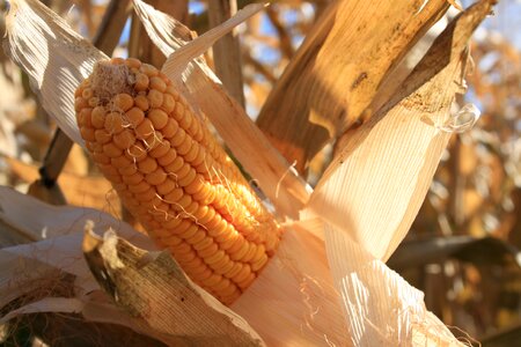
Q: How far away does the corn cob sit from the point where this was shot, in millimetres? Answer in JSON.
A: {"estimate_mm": 557}
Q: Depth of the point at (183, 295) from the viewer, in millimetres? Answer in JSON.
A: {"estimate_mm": 536}
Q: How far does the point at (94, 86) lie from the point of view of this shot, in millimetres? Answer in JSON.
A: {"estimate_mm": 539}
